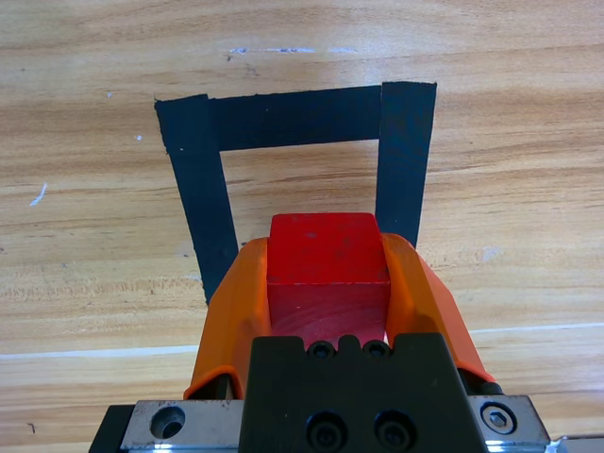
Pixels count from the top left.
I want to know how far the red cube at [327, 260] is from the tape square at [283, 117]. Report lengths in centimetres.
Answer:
5.7
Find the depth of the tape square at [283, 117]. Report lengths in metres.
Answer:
0.139
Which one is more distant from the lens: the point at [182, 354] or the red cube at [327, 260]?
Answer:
point at [182, 354]
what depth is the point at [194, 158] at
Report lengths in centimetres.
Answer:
14.7
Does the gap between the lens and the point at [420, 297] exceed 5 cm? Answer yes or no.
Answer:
yes
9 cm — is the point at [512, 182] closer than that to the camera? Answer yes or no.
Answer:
no
